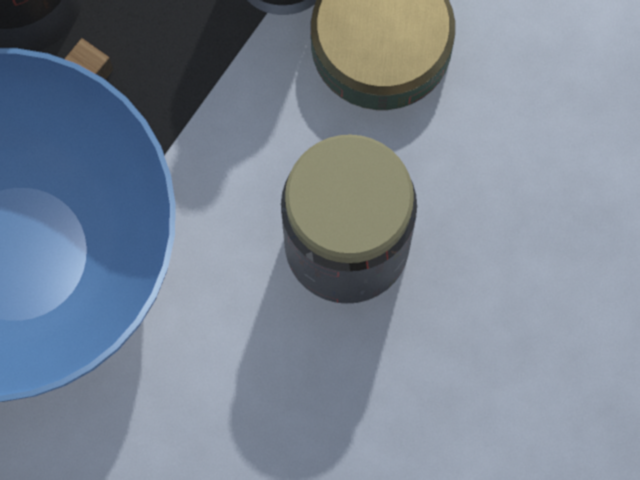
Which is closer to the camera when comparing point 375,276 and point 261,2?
point 375,276

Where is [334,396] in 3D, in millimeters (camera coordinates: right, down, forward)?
(8, 89, 915)

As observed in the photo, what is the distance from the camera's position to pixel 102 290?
3.024 feet

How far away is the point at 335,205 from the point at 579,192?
18.3 cm

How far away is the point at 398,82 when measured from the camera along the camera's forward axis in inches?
36.46

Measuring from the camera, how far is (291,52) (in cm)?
96.8

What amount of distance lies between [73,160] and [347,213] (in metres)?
0.191

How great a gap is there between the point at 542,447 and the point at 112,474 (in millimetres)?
243

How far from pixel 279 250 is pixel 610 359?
20.1cm

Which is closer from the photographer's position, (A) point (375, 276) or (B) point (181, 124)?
(A) point (375, 276)

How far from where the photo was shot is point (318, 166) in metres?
0.840

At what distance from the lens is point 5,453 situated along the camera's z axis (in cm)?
90.8

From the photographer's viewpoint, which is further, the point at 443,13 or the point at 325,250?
the point at 443,13

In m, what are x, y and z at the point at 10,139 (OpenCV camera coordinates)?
(-0.181, -0.059, 0.937)

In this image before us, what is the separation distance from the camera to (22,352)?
0.909 metres

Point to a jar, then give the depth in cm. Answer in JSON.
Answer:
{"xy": [348, 218], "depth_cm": 83.3}

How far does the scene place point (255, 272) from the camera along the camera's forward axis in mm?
934

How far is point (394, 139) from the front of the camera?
0.954 metres
